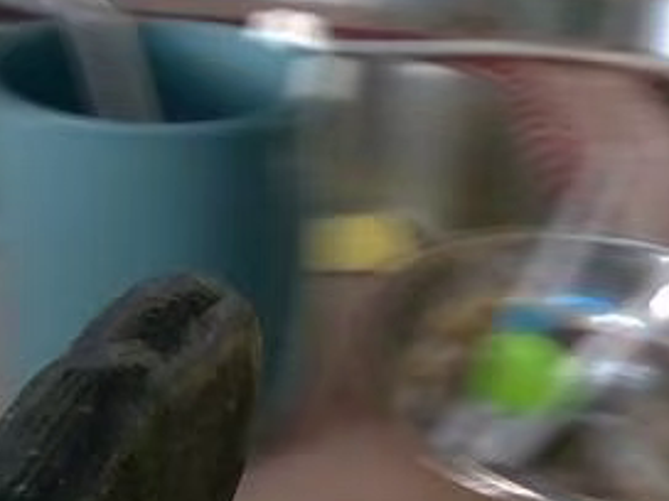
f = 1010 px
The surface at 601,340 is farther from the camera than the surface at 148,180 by 9 cm.
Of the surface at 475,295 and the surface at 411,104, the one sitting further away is the surface at 411,104.
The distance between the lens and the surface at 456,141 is 64 cm.
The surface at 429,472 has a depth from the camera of 25 cm.
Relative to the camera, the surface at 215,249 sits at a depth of 21 cm.
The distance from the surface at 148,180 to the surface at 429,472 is 11 cm.
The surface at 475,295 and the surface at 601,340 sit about 4 cm from each other.
